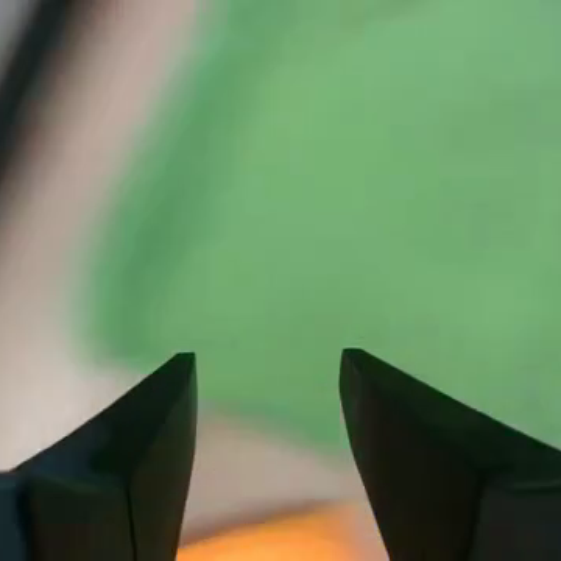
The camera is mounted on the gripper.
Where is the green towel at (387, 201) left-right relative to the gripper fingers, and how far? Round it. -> right by 5 cm
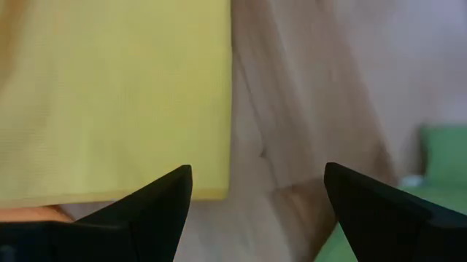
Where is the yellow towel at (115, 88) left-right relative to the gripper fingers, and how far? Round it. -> left by 9 cm
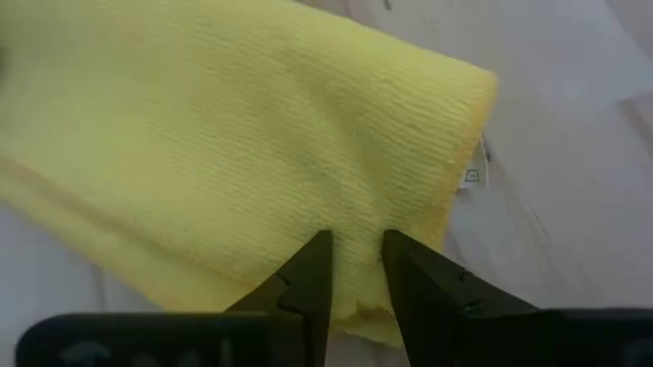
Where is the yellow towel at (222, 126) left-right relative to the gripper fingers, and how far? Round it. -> left by 5 cm
